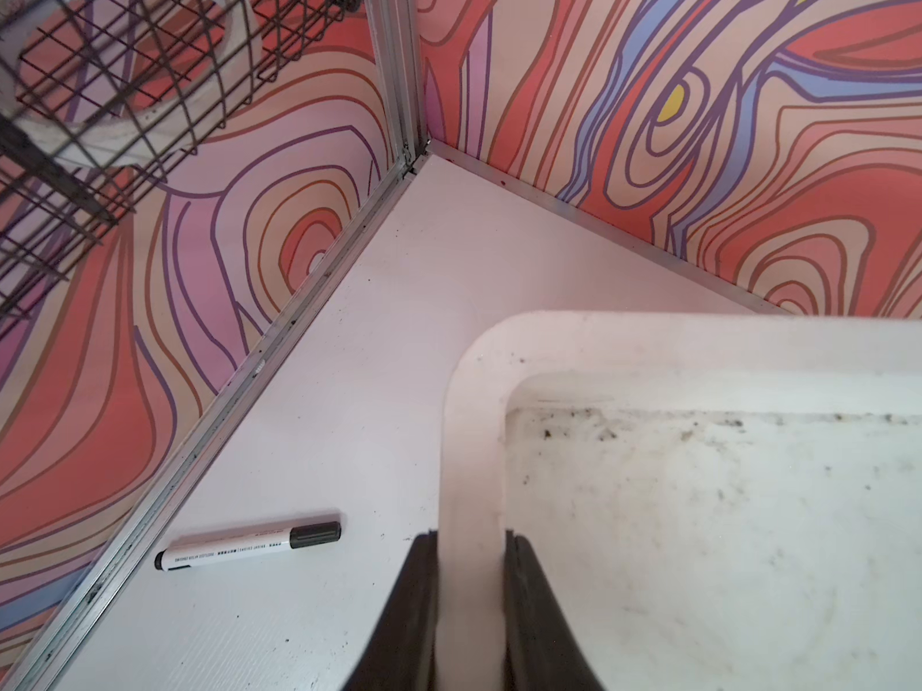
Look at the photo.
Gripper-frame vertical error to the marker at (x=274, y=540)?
down by 19 centimeters
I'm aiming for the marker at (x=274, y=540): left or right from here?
left
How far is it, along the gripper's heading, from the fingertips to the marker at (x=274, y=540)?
15 centimeters
